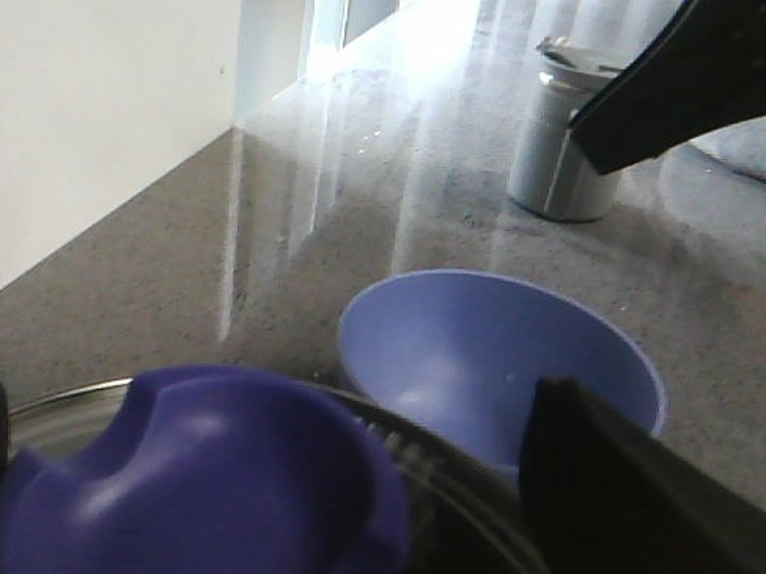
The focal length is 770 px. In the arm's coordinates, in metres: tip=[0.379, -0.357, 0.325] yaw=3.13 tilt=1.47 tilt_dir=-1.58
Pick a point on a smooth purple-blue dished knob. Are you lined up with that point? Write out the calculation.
Smooth purple-blue dished knob: pixel (232, 493)
Where the gripper would land if lowered vertically: (266, 500)
Error right in the image ≈ -0.005 m
Error up in the image ≈ 0.001 m
Image right, in the arm's axes = (cos(yaw), sin(yaw)) = (cos(3.13), sin(3.13)) = (-1.000, 0.012)
Image up, in the arm's axes = (-sin(yaw), cos(yaw)) = (-0.012, -1.000)
Move = error right * image right + error up * image up = -0.005 * (-1.000, 0.012) + 0.001 * (-0.012, -1.000) = (0.005, -0.001) m
Target = tip + move = (0.379, -0.357) + (0.005, -0.001) = (0.384, -0.358) m
Distance to move = sqrt(0.005^2 + (-0.001)^2) = 0.005 m
Lined up (within 0.02 m)? 0.005 < 0.02, so yes
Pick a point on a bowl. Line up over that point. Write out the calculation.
Bowl: pixel (452, 348)
Where the gripper would land if lowered vertically: (266, 500)
Error right in the image ≈ 0.110 m
Error up in the image ≈ 0.258 m
Image right, in the arm's axes = (cos(yaw), sin(yaw)) = (cos(3.13), sin(3.13)) = (-1.000, 0.012)
Image up, in the arm's axes = (-sin(yaw), cos(yaw)) = (-0.012, -1.000)
Move = error right * image right + error up * image up = 0.110 * (-1.000, 0.012) + 0.258 * (-0.012, -1.000) = (-0.113, -0.257) m
Target = tip + move = (0.379, -0.357) + (-0.113, -0.257) = (0.266, -0.614) m
Distance to move = sqrt((-0.113)^2 + (-0.257)^2) = 0.281 m
Already lined up (within 0.02 m)? 0.281 >= 0.02, so no
